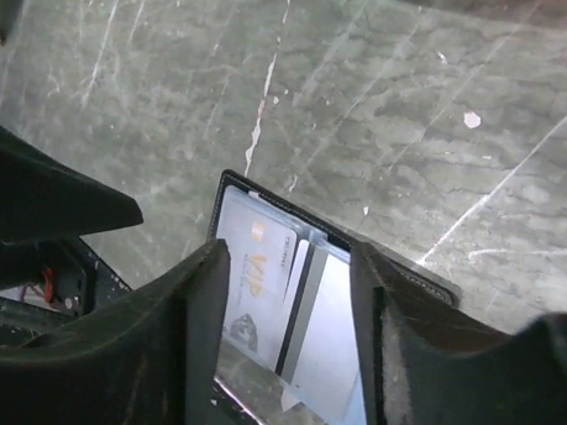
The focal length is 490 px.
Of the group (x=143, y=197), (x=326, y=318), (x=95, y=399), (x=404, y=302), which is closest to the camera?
(x=95, y=399)

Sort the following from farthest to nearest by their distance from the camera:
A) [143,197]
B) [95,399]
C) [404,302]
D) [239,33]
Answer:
[143,197], [239,33], [404,302], [95,399]

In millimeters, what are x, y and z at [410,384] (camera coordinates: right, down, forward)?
(19, 26, 72)

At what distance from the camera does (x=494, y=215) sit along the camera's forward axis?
0.657 feet

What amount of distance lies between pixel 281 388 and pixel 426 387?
258 millimetres

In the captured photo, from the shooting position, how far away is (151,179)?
363 millimetres

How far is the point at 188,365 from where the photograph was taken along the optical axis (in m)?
0.109

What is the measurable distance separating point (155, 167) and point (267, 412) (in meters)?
0.185

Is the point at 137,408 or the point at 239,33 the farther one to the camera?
the point at 239,33

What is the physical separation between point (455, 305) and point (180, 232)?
0.201 metres

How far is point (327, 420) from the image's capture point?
0.871ft

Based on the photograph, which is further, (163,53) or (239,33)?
(163,53)

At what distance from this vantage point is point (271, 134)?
27.7 cm

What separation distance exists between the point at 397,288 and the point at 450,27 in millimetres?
145

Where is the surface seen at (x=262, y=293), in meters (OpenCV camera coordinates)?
(-0.012, 0.046, 0.284)

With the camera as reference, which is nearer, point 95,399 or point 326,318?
point 95,399

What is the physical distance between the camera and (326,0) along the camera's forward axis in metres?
0.238

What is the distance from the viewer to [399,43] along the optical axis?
0.216 metres

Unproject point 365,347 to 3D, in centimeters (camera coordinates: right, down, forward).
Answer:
(2.1, 3.5, 12.5)

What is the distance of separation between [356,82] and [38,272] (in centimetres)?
38.6

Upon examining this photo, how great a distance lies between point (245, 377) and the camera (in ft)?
1.072

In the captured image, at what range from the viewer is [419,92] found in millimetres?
214

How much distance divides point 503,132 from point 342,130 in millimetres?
80
